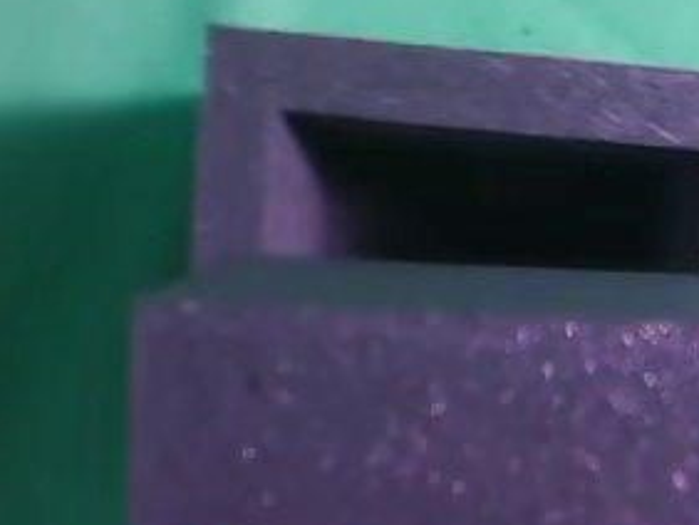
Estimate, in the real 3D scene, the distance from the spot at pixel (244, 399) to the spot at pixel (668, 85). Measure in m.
0.115 m

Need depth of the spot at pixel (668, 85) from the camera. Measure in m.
0.181 m

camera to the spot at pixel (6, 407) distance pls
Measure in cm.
27.1 cm

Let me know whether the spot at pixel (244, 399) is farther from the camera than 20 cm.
No

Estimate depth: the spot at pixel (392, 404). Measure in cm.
8.6 cm

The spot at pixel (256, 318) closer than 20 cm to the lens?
Yes

